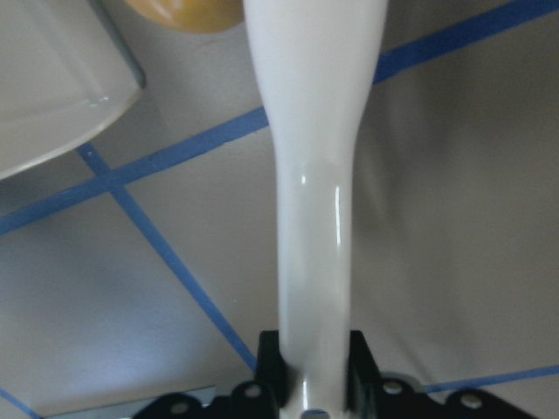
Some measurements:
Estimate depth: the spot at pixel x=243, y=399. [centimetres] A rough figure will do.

roughly 11 centimetres

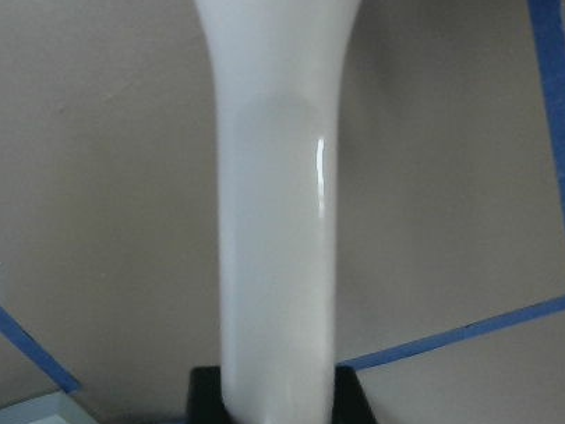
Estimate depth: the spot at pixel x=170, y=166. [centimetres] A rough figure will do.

roughly 24 centimetres

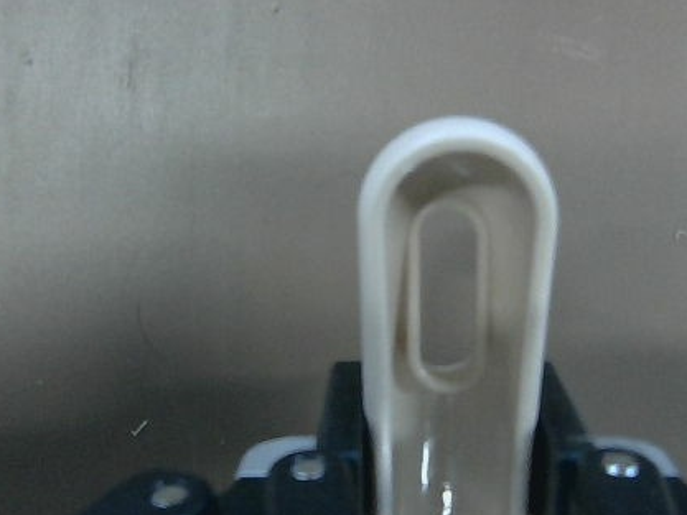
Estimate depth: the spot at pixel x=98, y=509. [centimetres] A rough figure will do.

roughly 10 centimetres

